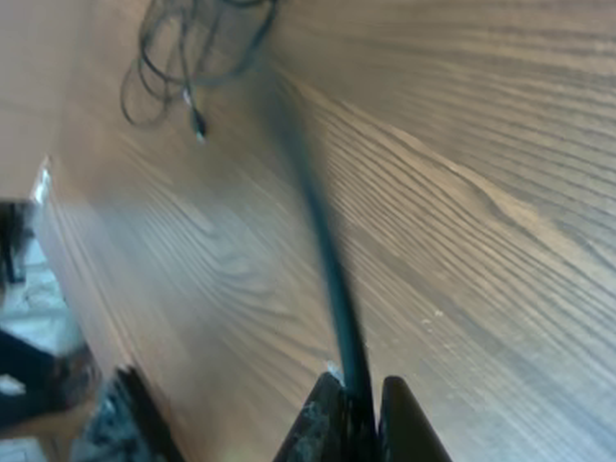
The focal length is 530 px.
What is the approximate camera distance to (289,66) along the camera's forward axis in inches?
17.43

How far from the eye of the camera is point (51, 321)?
123.69 inches

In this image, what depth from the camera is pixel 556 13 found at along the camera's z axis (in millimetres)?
271

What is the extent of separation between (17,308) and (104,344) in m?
3.124

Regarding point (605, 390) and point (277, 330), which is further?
point (277, 330)

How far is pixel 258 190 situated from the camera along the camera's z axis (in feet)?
1.524

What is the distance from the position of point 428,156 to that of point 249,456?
29.0 centimetres

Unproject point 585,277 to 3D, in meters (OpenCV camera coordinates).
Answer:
(0.140, 0.024, 0.254)

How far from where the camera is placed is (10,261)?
379.1 cm

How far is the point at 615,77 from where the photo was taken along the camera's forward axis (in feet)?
0.808

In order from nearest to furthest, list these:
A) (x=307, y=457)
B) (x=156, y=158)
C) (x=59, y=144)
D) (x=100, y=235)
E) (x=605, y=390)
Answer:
1. (x=307, y=457)
2. (x=605, y=390)
3. (x=156, y=158)
4. (x=100, y=235)
5. (x=59, y=144)

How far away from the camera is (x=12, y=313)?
335.1 cm

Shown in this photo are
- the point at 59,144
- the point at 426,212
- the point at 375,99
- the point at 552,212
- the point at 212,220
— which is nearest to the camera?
the point at 552,212

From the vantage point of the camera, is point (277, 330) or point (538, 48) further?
point (277, 330)

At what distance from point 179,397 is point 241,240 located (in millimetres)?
178

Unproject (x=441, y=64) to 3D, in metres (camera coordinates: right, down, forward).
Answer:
(0.085, -0.106, 0.327)

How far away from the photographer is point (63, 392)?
2.135m

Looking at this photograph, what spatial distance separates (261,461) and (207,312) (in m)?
0.142

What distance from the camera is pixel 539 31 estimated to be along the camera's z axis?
0.911ft

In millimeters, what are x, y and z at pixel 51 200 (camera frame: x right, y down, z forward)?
(-383, -48, 854)

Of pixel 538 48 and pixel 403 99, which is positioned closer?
pixel 538 48

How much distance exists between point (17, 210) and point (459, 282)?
13.348ft

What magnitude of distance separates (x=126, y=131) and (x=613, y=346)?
0.590 metres
